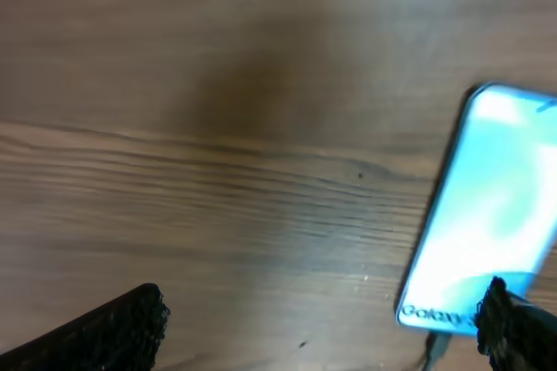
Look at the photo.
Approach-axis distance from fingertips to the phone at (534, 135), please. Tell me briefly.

Looks like 95 mm.

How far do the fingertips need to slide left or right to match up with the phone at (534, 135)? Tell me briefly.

From here, 107 mm right.

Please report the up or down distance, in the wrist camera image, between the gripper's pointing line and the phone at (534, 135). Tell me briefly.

20 mm up.

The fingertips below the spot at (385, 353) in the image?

No.

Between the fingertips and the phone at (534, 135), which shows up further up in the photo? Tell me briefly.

In the photo, the phone at (534, 135) appears further up.

